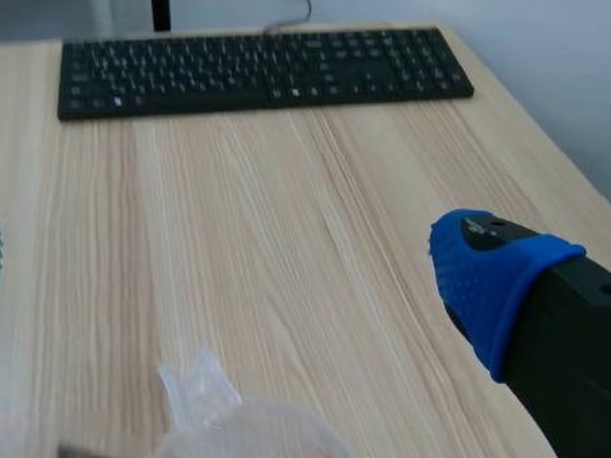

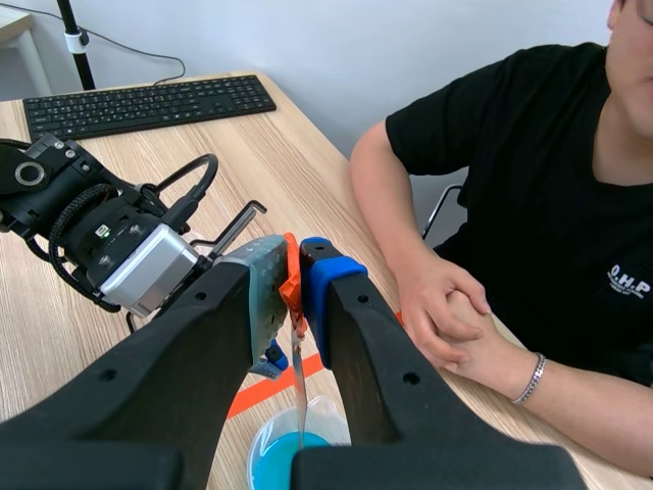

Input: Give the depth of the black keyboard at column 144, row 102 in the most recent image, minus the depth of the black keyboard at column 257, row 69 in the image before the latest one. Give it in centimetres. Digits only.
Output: 18.3
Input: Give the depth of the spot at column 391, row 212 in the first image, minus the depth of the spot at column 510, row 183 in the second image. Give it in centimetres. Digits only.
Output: -12.8
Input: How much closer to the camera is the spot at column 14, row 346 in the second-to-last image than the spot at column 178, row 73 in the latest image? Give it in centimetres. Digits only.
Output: 60.0
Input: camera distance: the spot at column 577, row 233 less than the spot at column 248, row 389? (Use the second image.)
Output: No
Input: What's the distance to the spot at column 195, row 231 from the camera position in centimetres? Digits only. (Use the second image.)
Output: 56.2
